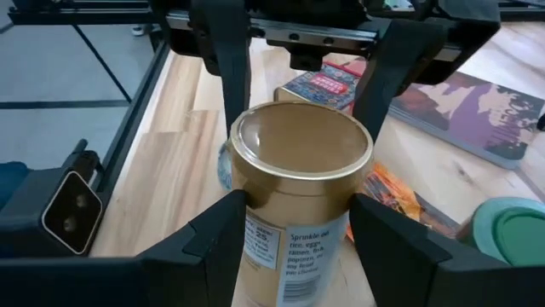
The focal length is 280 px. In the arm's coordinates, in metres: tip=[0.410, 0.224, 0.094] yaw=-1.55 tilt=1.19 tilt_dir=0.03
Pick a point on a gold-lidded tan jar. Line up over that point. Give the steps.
Gold-lidded tan jar: at (301, 145)
Spot straight below the gripper: (300, 202)
Offset right in the image ≈ 0.000 m
Offset up in the image ≈ 0.014 m
Image right, in the arm's axes = (cos(yaw), sin(yaw)) = (cos(-1.55), sin(-1.55)) = (0.021, -1.000)
Image up, in the arm's axes = (-sin(yaw), cos(yaw)) = (1.000, 0.021)
Move = offset right * image right + offset up * image up = 0.000 * (0.021, -1.000) + 0.014 * (1.000, 0.021) = (0.014, 0.000) m
Goal = tip + move = (0.410, 0.224) + (0.014, 0.000) = (0.424, 0.224) m
Distance to move = sqrt(0.014^2 + 0.000^2) = 0.014 m
Lined up to begin with (within 0.02 m)? 0.014 < 0.02, so yes
